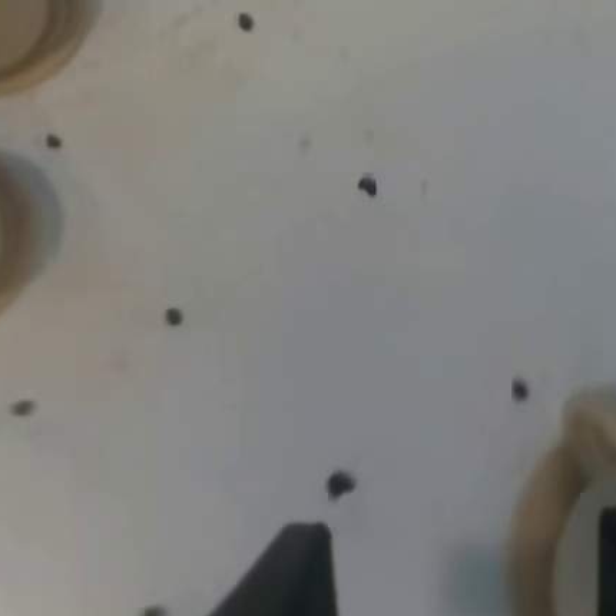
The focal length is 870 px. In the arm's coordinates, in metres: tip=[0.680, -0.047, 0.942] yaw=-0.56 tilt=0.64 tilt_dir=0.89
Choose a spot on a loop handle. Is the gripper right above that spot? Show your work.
Loop handle: pixel (606, 417)
Going straight down, the gripper lands at: (361, 545)
Error right in the picture ~ 0.083 m
Error up in the picture ~ 0.044 m
Picture right, in the arm's axes = (cos(yaw), sin(yaw)) = (cos(-0.56), sin(-0.56)) = (0.847, -0.531)
Picture up, in the arm's axes = (-sin(yaw), cos(yaw)) = (0.531, 0.847)
Move = error right * picture right + error up * picture up = 0.083 * (0.847, -0.531) + 0.044 * (0.531, 0.847) = (0.094, -0.007) m
Goal = tip + move = (0.680, -0.047) + (0.094, -0.007) = (0.774, -0.054) m
Length of the move = sqrt(0.094**2 + (-0.007)**2) = 0.094 m
Lined up (within 0.02 m)? 0.094 >= 0.02, so no
